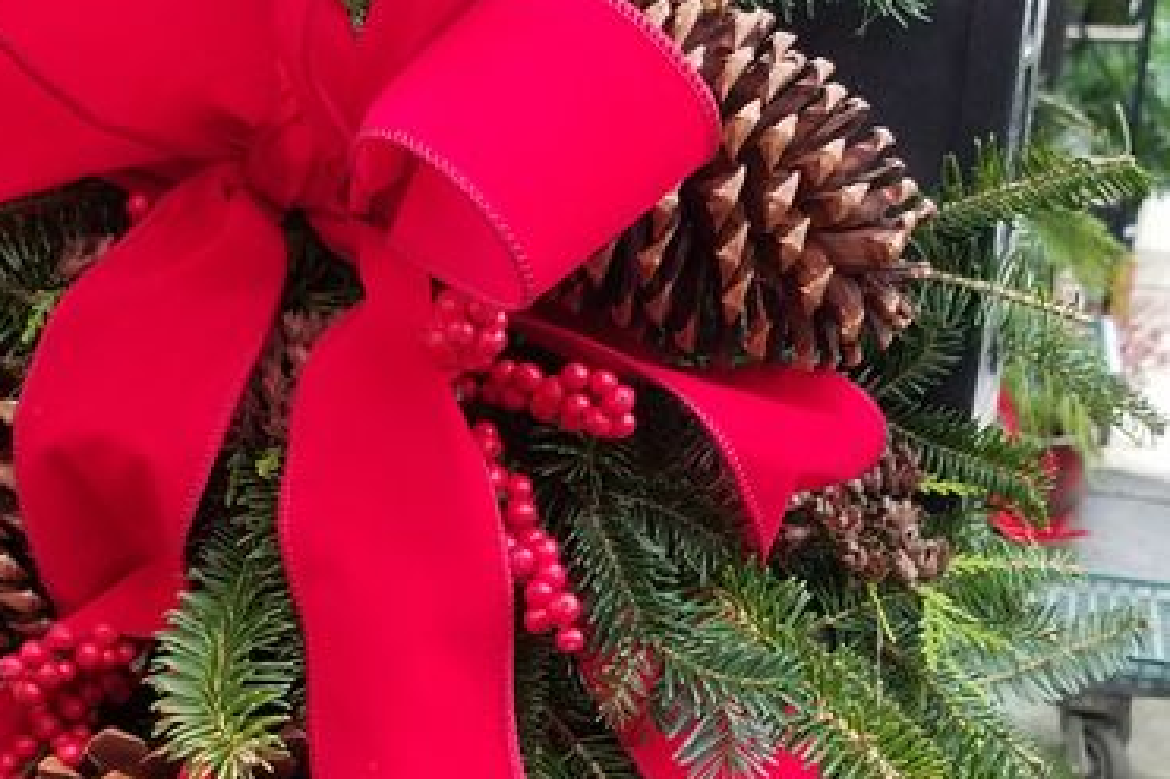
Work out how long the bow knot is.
The true length of the bow knot, not its pixel size, is 5.2 centimeters.
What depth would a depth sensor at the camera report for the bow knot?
The camera is separated from the bow knot by 78.1 centimeters.
